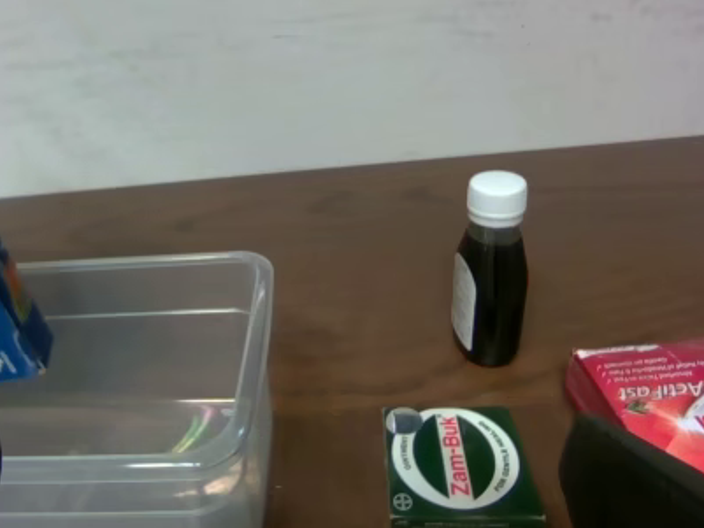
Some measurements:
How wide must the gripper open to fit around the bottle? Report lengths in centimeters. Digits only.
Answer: 3.7
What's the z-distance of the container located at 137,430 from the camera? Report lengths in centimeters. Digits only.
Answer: 32.6
